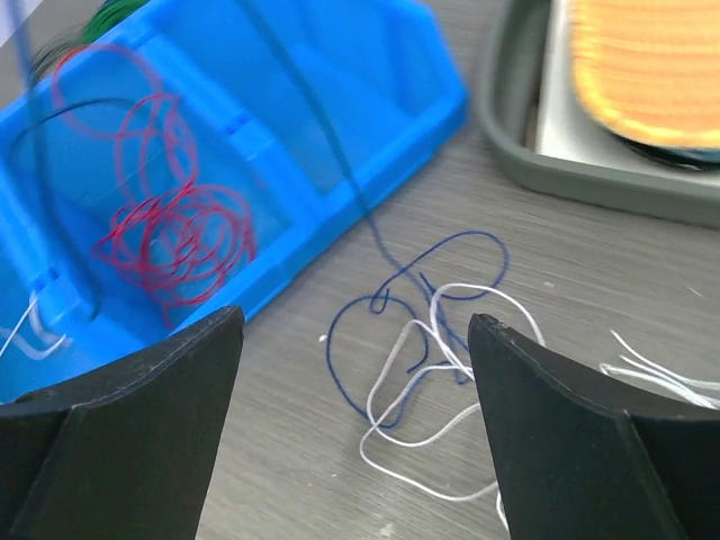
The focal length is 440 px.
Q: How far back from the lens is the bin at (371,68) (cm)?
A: approx. 40.0cm
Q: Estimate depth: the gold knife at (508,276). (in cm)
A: I can't find the gold knife in this picture.
